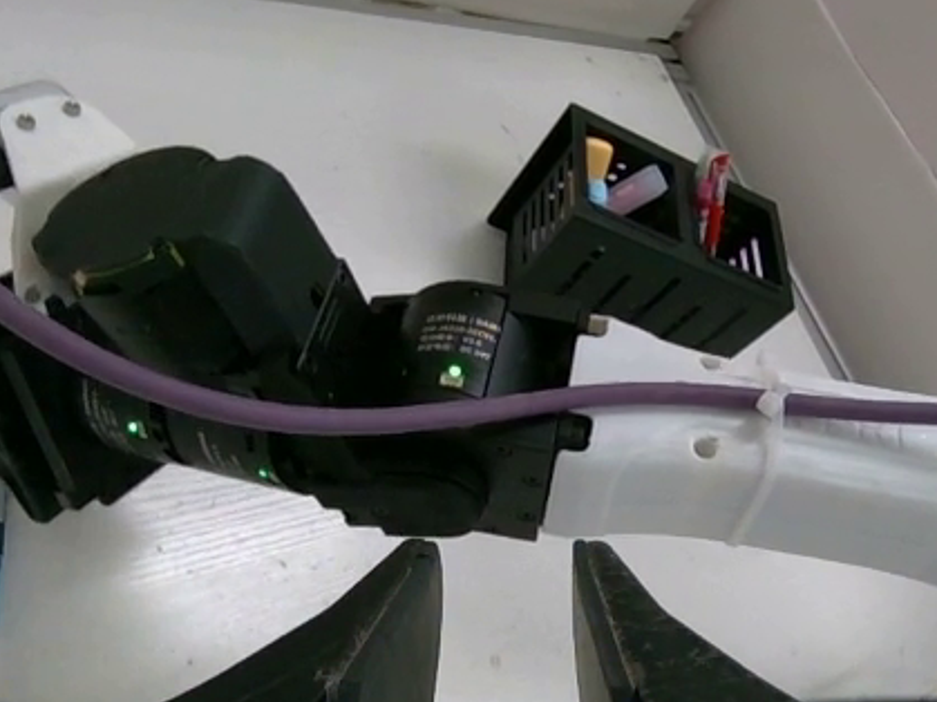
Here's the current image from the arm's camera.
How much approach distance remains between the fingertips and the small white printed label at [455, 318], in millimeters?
133 mm
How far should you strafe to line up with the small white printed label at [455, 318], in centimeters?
Left by 2 cm
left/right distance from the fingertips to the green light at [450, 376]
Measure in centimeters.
Left by 2 cm
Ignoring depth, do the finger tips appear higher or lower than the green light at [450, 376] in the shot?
Lower
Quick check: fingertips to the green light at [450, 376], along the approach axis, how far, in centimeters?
11 cm
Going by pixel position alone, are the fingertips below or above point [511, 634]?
Above
